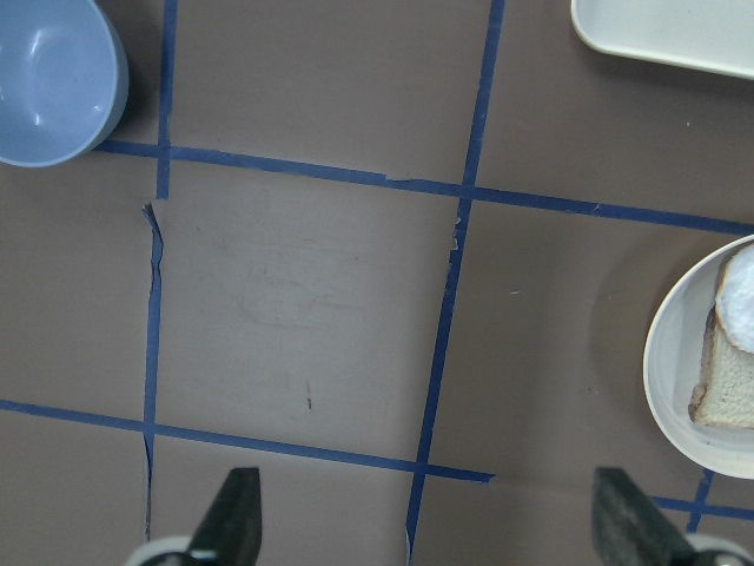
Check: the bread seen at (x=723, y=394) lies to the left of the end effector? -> no
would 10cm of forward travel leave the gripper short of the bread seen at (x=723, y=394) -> yes
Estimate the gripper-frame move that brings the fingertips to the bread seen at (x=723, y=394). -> right 25.5cm, down 5.8cm, forward 26.4cm
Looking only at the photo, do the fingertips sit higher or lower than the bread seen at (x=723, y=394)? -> lower
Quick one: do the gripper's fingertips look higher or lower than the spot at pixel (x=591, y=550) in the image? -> higher
